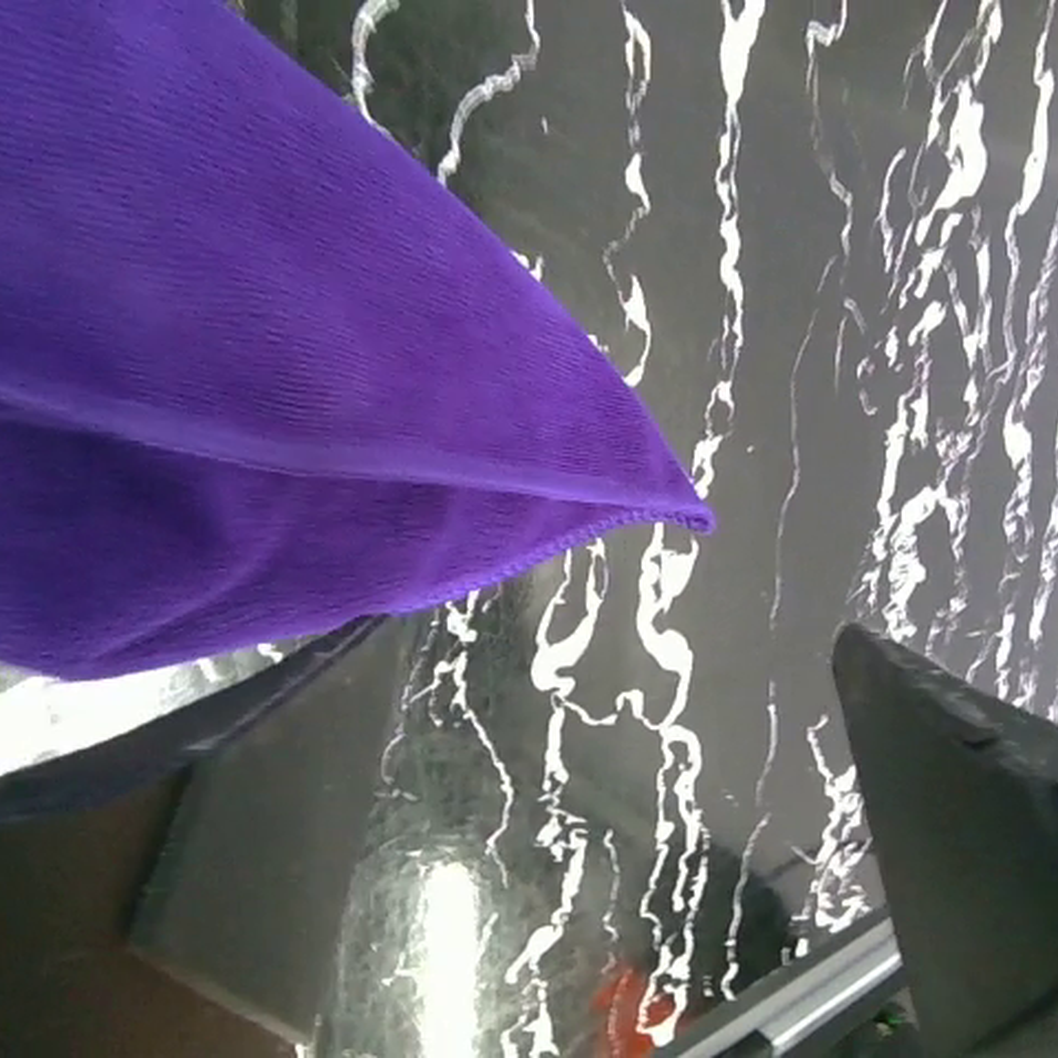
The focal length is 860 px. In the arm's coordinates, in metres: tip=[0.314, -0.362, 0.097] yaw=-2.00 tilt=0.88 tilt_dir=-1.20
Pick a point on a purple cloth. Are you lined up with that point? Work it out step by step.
Purple cloth: pixel (250, 395)
Where the gripper would land if lowered vertically: (423, 552)
Gap right in the image ≈ -0.044 m
Gap up in the image ≈ 0.041 m
Image right, in the arm's axes = (cos(yaw), sin(yaw)) = (cos(-2.00), sin(-2.00)) = (-0.416, -0.909)
Image up, in the arm's axes = (-sin(yaw), cos(yaw)) = (0.909, -0.416)
Move = gap right × image right + gap up × image up = -0.044 × (-0.416, -0.909) + 0.041 × (0.909, -0.416) = (0.056, 0.023) m
Goal = tip + move = (0.314, -0.362) + (0.056, 0.023) = (0.370, -0.339) m
Distance to move = √(0.056² + 0.023²) = 0.061 m
Lined up (within 0.02 m)? 0.061 ≥ 0.02, so no
